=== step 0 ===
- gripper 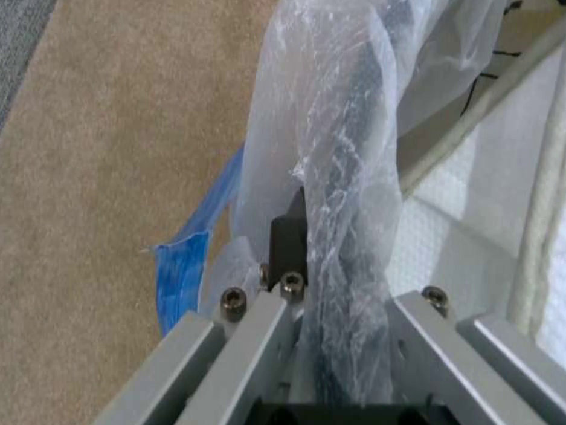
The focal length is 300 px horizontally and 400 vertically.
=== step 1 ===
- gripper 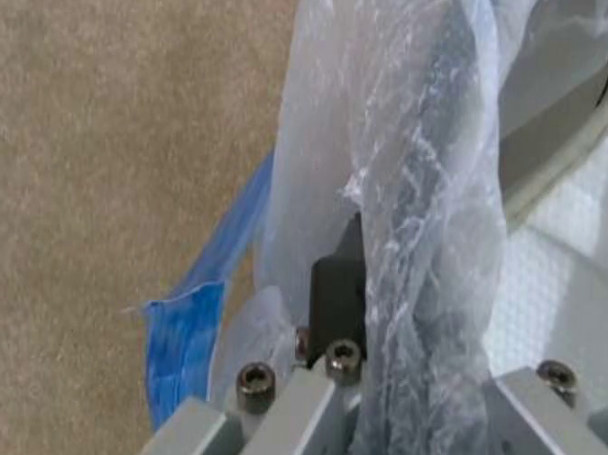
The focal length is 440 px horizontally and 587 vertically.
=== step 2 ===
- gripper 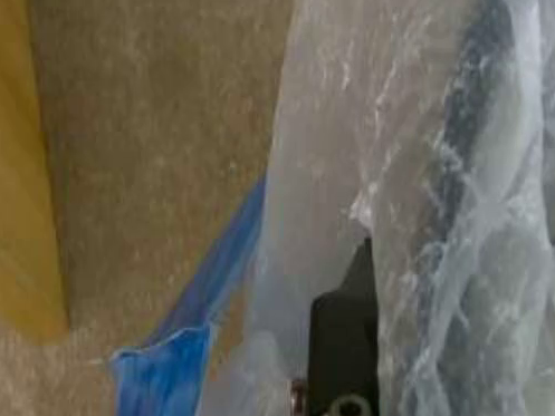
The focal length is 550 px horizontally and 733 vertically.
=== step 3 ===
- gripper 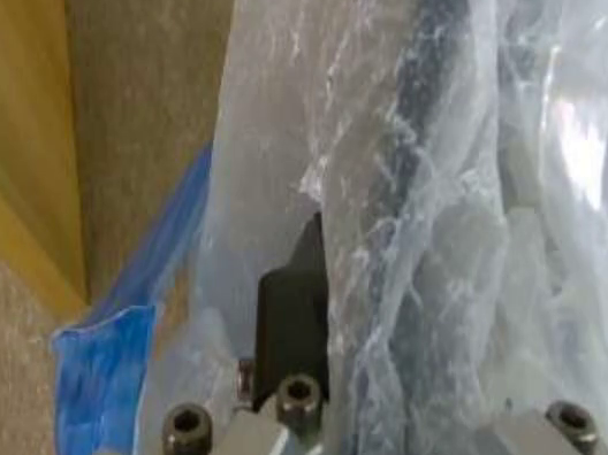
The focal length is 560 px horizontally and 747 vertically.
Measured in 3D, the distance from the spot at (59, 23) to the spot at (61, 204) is 129 mm.
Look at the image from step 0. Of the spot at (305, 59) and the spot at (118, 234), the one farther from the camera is the spot at (118, 234).
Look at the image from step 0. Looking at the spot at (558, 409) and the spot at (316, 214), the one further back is the spot at (316, 214).
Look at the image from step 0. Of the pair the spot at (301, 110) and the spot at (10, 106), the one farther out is the spot at (10, 106).
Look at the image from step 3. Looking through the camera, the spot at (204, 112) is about 533 mm away.
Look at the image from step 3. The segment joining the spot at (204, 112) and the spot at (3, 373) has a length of 244 mm.
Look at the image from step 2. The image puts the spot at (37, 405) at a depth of 480 mm.
